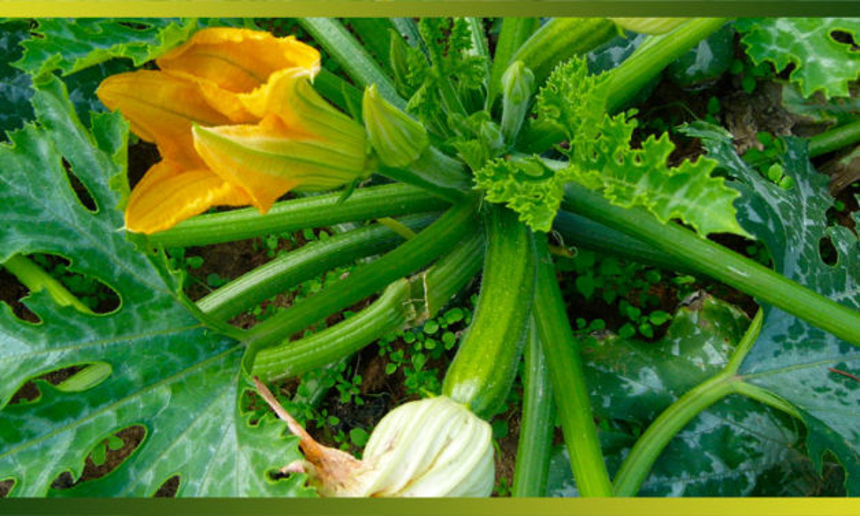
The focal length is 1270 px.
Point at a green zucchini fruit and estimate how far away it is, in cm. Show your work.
Location: (494, 319)
Opposite edges: (478, 415), (516, 217)
Size in pixels = √((516 - 478)² + (415 - 217)²) = 202 px
True size ≈ 12.3 cm
Distance from the camera = focal length · true size / size in pixels = 1270 · 12.3 / 202 = 77.3 cm
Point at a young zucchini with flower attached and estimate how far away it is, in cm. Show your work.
Location: (453, 416)
Opposite edges: (371, 496), (532, 249)
Size in pixels = √((532 - 371)² + (496 - 249)²) = 295 px
True size ≈ 16.1 cm
Distance from the camera = focal length · true size / size in pixels = 1270 · 16.1 / 295 = 69.3 cm
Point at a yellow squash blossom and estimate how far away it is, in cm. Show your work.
Location: (232, 125)
Opposite edges: (136, 133), (355, 122)
Size in pixels = √((355 - 136)² + (133 - 122)²) = 219 px
True size ≈ 11.6 cm
Distance from the camera = focal length · true size / size in pixels = 1270 · 11.6 / 219 = 67.3 cm
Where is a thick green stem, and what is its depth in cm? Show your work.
Location: (299, 214)
Opposite edges: (148, 239), (442, 201)
Size in pixels = √((442 - 148)² + (239 - 201)²) = 296 px
True size ≈ 20.1 cm
Distance from the camera = focal length · true size / size in pixels = 1270 · 20.1 / 296 = 86.2 cm
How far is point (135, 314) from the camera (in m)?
0.76
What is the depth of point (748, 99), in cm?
105.6
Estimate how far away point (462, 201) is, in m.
0.86
